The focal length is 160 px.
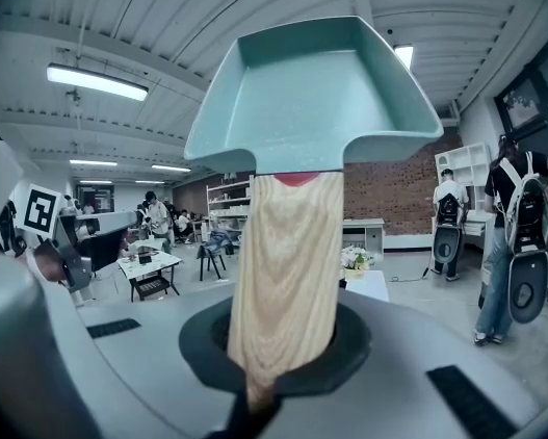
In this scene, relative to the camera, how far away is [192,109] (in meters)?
2.188

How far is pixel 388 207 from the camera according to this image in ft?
9.610

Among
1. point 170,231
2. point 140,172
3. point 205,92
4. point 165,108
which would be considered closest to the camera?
point 205,92

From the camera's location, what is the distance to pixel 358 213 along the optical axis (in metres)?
3.304

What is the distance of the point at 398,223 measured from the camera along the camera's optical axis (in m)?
2.856

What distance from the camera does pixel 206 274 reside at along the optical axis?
9.893 ft

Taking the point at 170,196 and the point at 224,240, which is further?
the point at 170,196

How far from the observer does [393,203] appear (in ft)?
9.373

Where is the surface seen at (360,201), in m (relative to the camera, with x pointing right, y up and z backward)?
(1.940, 0.381, -3.234)

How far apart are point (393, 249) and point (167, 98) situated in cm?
511.3

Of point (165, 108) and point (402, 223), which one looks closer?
point (165, 108)

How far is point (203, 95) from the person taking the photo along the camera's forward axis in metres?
1.711

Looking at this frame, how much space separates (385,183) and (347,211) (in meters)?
1.050

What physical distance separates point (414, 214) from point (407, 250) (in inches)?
30.99

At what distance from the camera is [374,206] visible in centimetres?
308.1

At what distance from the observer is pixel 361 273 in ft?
2.607

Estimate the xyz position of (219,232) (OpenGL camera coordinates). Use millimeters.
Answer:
(-944, -236, -2707)

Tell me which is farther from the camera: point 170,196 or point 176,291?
point 170,196

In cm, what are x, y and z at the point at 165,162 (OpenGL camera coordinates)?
(-380.9, 188.3, -470.9)

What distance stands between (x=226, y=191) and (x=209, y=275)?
2.858 meters

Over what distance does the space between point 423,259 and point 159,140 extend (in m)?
6.009

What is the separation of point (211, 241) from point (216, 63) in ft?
8.600

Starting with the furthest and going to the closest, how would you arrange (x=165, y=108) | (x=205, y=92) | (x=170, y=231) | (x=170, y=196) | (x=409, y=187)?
(x=170, y=196) > (x=170, y=231) > (x=409, y=187) > (x=165, y=108) > (x=205, y=92)
